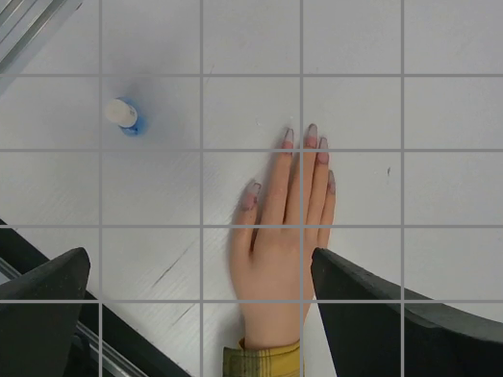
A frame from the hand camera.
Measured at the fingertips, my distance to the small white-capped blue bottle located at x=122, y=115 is 152 millimeters.
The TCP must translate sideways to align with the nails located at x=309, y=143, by 93 millimeters to the right.
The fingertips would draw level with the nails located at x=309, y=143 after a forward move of 170 millimeters.
